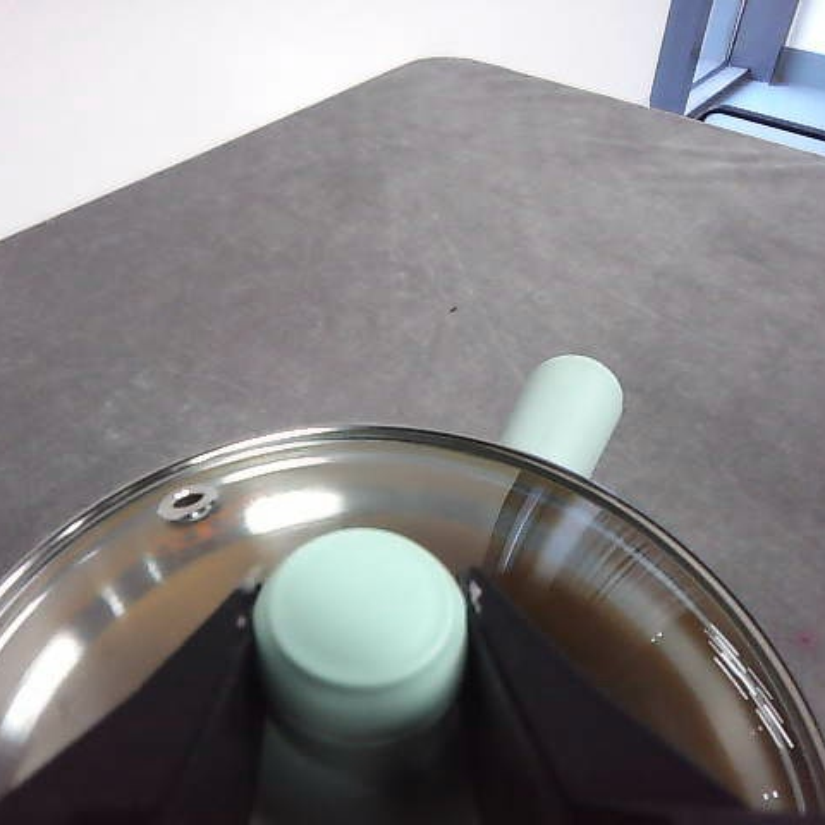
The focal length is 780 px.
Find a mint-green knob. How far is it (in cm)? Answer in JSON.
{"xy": [358, 614], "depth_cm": 10.9}
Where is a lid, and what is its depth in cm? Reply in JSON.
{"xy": [83, 619], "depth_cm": 16.6}
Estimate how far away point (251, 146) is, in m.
0.66
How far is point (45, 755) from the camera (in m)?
0.15
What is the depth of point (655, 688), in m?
0.16
